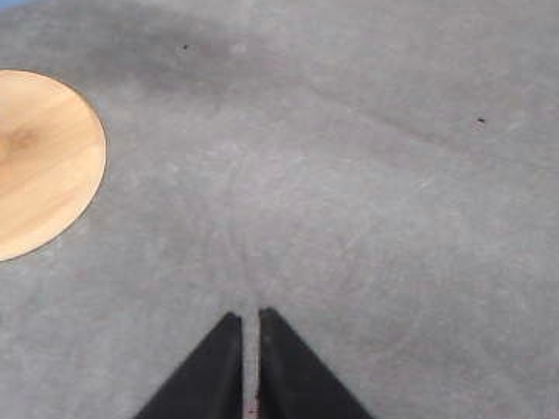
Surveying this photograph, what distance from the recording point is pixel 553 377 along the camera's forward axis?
1.372 feet

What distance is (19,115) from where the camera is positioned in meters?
0.477

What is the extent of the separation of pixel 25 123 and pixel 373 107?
0.246m

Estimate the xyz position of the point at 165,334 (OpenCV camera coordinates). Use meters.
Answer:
(-0.068, 0.074, 0.418)

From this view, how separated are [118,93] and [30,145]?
0.076 metres

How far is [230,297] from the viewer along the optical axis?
1.417 feet

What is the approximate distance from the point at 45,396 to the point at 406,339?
0.687 ft

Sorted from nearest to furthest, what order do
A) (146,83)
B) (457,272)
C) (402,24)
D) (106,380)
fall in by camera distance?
(106,380), (457,272), (146,83), (402,24)

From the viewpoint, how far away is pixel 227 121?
498 mm

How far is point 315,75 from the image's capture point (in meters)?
0.523

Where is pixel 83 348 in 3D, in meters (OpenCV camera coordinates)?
(-0.115, 0.081, 0.411)

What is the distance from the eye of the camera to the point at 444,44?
54.4 centimetres

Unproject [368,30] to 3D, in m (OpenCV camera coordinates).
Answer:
(0.070, -0.141, 0.549)

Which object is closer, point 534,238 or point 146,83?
point 534,238

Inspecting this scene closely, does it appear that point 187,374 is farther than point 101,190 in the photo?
No

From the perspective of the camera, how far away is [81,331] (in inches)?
16.39

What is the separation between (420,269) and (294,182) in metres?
0.100

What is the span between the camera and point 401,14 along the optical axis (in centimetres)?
55.8

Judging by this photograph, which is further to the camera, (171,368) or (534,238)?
(534,238)

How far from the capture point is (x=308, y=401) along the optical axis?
0.305ft

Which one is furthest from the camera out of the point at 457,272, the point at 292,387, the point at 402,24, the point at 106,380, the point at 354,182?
the point at 402,24

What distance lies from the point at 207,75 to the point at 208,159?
0.075 meters

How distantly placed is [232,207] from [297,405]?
0.374m
